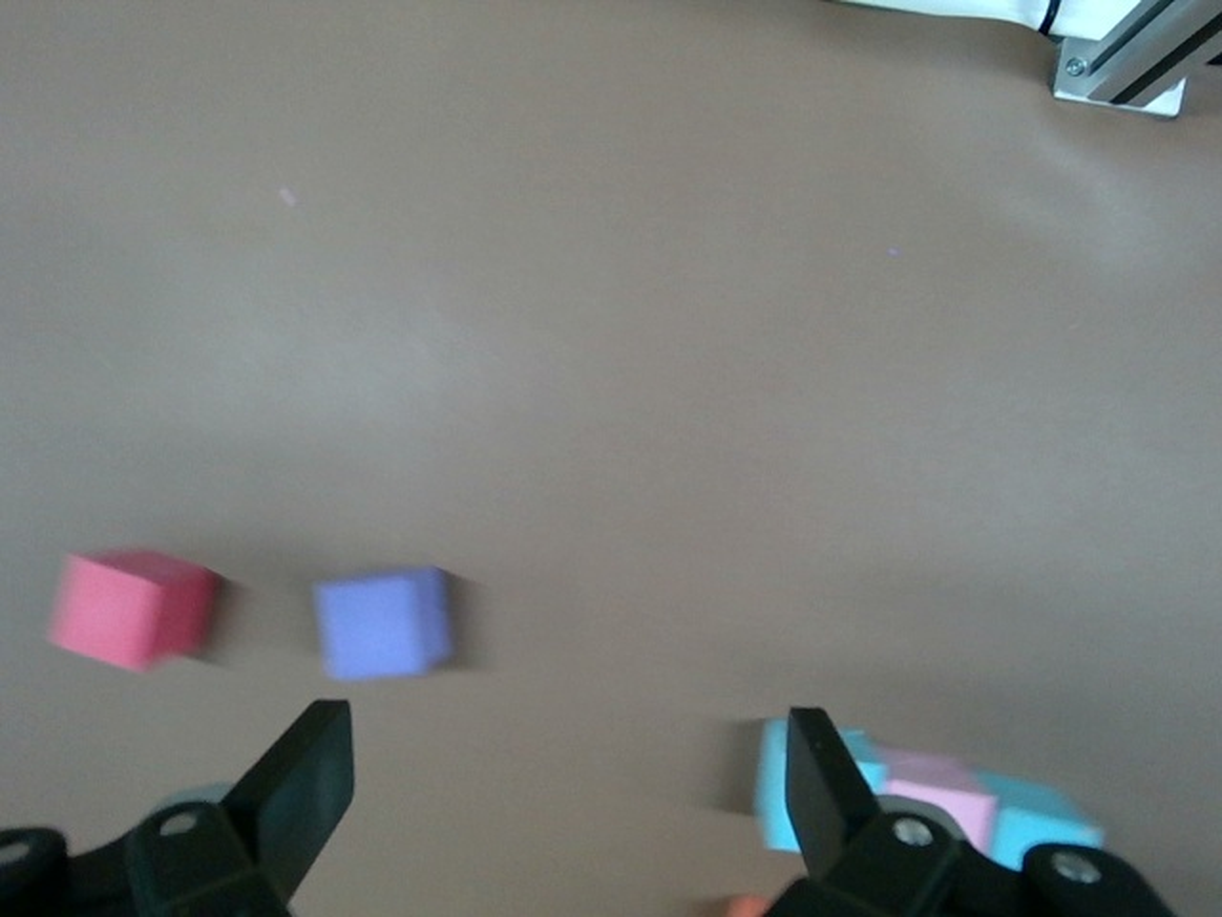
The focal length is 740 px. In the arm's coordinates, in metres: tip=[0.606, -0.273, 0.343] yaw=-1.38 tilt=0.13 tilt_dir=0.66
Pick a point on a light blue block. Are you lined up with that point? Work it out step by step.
Light blue block: at (1037, 812)
Where the gripper would land: (634, 572)
Error right in the image ~ 0.237 m
Error up in the image ~ -0.138 m
Image right, in the arm's axes = (cos(yaw), sin(yaw)) = (cos(-1.38), sin(-1.38)) = (0.190, -0.982)
Image up, in the arm's axes = (-sin(yaw), cos(yaw)) = (0.982, 0.190)
Move = error right * image right + error up * image up = 0.237 * (0.190, -0.982) + (-0.138) * (0.982, 0.190) = (-0.090, -0.259) m
New position = tip + move = (0.606, -0.273) + (-0.090, -0.259) = (0.516, -0.532) m
Length of the move = sqrt((-0.090)**2 + (-0.259)**2) = 0.274 m
Lined up (within 0.02 m)? 0.274 >= 0.02, so no
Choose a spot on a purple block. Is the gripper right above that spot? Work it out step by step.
Purple block: at (384, 621)
Where the gripper would land: (634, 572)
Error right in the image ~ -0.153 m
Error up in the image ~ -0.022 m
Image right, in the arm's axes = (cos(yaw), sin(yaw)) = (cos(-1.38), sin(-1.38)) = (0.190, -0.982)
Image up, in the arm's axes = (-sin(yaw), cos(yaw)) = (0.982, 0.190)
Move = error right * image right + error up * image up = -0.153 * (0.190, -0.982) + (-0.022) * (0.982, 0.190) = (-0.051, 0.146) m
New position = tip + move = (0.606, -0.273) + (-0.051, 0.146) = (0.555, -0.127) m
Length of the move = sqrt((-0.051)**2 + 0.146**2) = 0.155 m
Lined up (within 0.02 m)? 0.155 >= 0.02, so no
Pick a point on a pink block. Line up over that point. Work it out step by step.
Pink block: at (930, 778)
Where the gripper would land: (634, 572)
Error right in the image ~ 0.181 m
Error up in the image ~ -0.124 m
Image right, in the arm's axes = (cos(yaw), sin(yaw)) = (cos(-1.38), sin(-1.38)) = (0.190, -0.982)
Image up, in the arm's axes = (-sin(yaw), cos(yaw)) = (0.982, 0.190)
Move = error right * image right + error up * image up = 0.181 * (0.190, -0.982) + (-0.124) * (0.982, 0.190) = (-0.087, -0.201) m
New position = tip + move = (0.606, -0.273) + (-0.087, -0.201) = (0.519, -0.474) m
Length of the move = sqrt((-0.087)**2 + (-0.201)**2) = 0.219 m
Lined up before the move (within 0.02 m)? 0.219 >= 0.02, so no
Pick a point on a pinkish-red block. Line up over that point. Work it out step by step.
Pinkish-red block: at (134, 610)
Where the gripper would land: (634, 572)
Error right in the image ~ -0.319 m
Error up in the image ~ -0.014 m
Image right, in the arm's axes = (cos(yaw), sin(yaw)) = (cos(-1.38), sin(-1.38)) = (0.190, -0.982)
Image up, in the arm's axes = (-sin(yaw), cos(yaw)) = (0.982, 0.190)
Move = error right * image right + error up * image up = -0.319 * (0.190, -0.982) + (-0.014) * (0.982, 0.190) = (-0.074, 0.311) m
New position = tip + move = (0.606, -0.273) + (-0.074, 0.311) = (0.532, 0.038) m
Length of the move = sqrt((-0.074)**2 + 0.311**2) = 0.320 m
Lined up before the move (within 0.02 m)? 0.320 >= 0.02, so no
